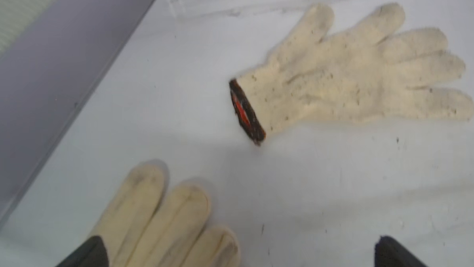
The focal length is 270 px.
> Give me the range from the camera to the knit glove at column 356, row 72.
0.255 m.
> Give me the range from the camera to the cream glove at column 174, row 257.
0.183 m.
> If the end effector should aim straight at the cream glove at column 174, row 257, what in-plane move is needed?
Left: 0.048 m and down: 0.084 m.
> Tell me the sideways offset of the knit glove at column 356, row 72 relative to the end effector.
Right: 0.107 m.
